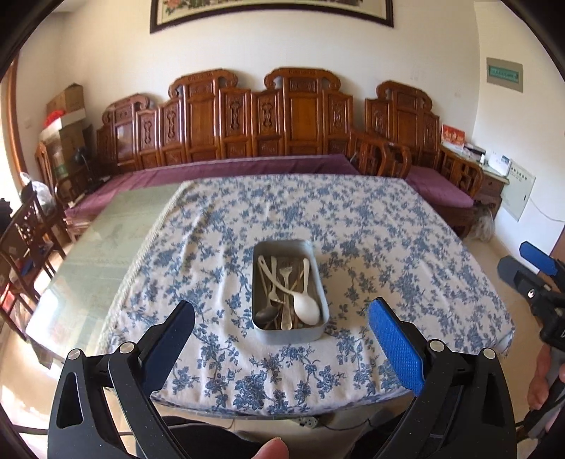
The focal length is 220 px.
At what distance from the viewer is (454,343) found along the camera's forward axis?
0.972 ft

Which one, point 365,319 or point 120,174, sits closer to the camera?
point 365,319

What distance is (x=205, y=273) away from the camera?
1.505 ft

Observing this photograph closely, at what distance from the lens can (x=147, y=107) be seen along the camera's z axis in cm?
119.5

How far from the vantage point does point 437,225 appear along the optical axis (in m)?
0.608

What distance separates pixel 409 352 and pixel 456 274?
55.2cm

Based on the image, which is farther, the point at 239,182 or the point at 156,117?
the point at 156,117

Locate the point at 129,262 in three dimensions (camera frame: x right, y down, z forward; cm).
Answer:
(-41.1, 6.0, 47.7)

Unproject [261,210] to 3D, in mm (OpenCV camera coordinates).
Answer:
(-64, -91, 657)

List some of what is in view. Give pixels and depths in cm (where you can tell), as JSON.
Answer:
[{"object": "side cabinet", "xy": [494, 173]}, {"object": "metal fork", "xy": [286, 282], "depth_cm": 42.0}, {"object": "blue floral tablecloth", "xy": [371, 226], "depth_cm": 59.3}, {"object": "white spoon", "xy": [306, 306], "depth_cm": 35.9}, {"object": "glass-topped table", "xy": [106, 240]}, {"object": "dark metal spoon", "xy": [267, 313], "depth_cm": 34.6}]

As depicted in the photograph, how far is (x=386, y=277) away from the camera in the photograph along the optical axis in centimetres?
44.5

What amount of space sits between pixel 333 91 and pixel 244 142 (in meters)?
0.720

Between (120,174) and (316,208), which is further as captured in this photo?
(120,174)

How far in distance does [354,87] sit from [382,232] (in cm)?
128.3

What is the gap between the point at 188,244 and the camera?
528mm

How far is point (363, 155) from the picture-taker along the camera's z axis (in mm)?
1171

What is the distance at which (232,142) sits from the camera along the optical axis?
137.0 centimetres

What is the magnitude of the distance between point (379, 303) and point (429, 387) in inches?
2.35
